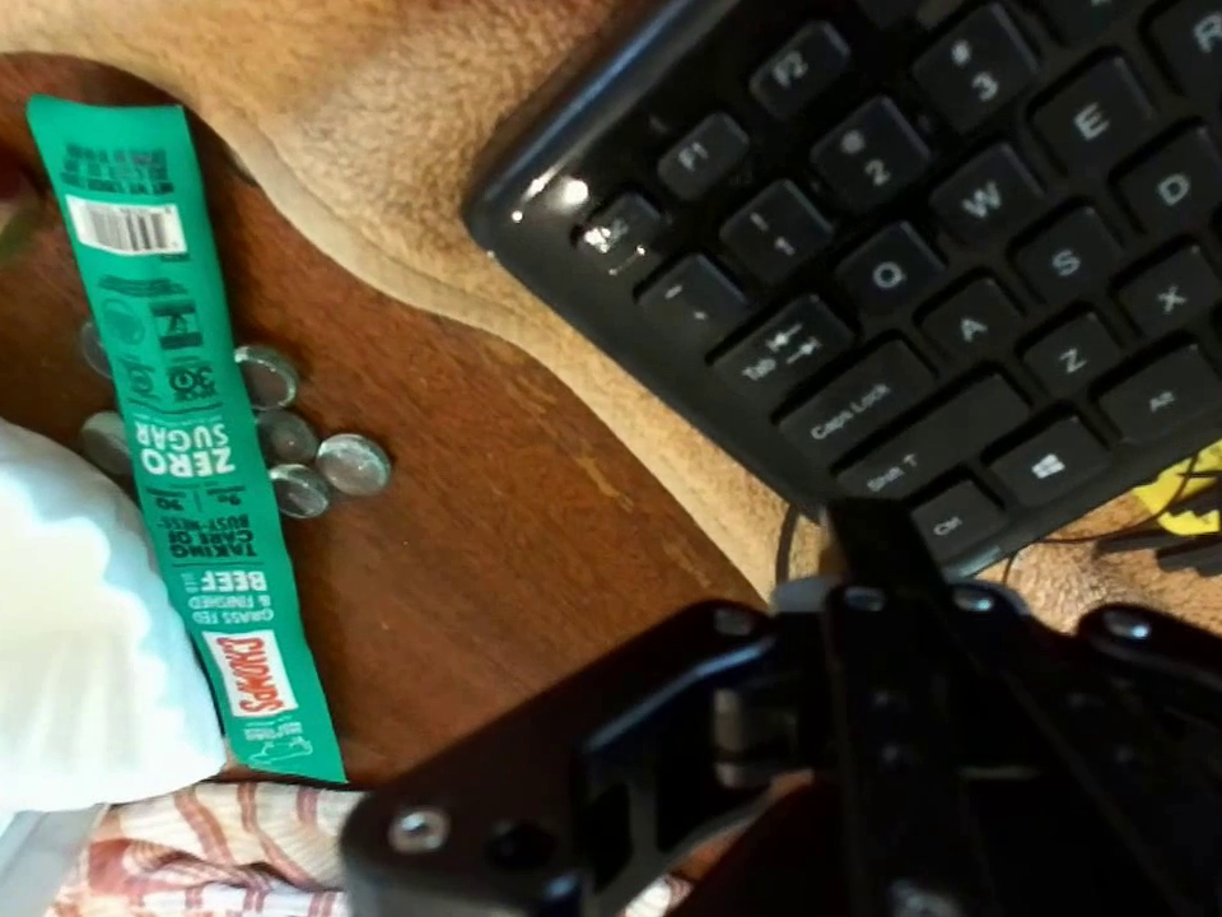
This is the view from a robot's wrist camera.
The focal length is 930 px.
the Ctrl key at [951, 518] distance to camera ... 19.7 centimeters.
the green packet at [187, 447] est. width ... 3.2 centimeters.
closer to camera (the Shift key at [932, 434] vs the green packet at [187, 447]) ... The Shift key.
